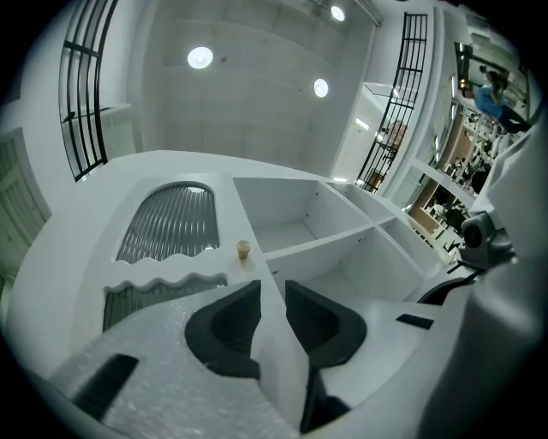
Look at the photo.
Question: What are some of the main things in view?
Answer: White cabinet, gold knob, open compartments, black bars, ceiling lights, gripper fingers

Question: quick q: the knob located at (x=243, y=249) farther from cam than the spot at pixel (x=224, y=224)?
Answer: No.

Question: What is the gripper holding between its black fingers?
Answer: Nothing

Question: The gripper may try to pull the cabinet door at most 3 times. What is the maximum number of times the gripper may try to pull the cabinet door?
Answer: It may try at most 3 times.

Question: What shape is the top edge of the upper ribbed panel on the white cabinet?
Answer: Its top edge is curved like an arch.

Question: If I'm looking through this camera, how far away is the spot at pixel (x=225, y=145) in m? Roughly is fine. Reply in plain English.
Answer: The estimated depth of the spot at pixel (x=225, y=145) from the camera is 3.1 m.

